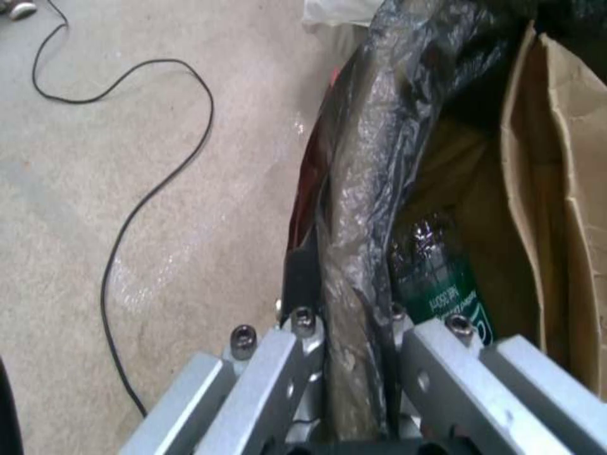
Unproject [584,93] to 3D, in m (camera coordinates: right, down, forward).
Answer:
(0.131, -0.048, 0.141)

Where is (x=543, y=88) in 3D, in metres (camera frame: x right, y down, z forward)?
(0.116, -0.051, 0.146)

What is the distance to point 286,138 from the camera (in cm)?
72.4

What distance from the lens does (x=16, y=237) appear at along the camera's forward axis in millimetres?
624

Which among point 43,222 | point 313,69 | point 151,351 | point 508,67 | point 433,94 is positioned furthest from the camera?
point 313,69

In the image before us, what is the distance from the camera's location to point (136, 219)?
624 millimetres

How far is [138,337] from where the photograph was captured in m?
0.51

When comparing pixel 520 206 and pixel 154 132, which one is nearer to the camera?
pixel 520 206

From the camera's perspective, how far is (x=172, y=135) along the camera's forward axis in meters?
0.75

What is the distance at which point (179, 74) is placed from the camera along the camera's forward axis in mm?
871

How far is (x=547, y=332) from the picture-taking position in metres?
0.15

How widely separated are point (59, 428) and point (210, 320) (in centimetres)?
23.9

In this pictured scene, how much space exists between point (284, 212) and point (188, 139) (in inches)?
11.72

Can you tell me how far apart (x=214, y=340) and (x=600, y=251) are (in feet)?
1.55

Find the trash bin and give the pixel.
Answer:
[360, 190]

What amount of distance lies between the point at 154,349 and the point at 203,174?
0.980ft

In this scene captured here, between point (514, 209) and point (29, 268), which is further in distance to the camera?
point (29, 268)

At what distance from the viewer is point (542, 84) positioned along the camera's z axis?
14.6 cm
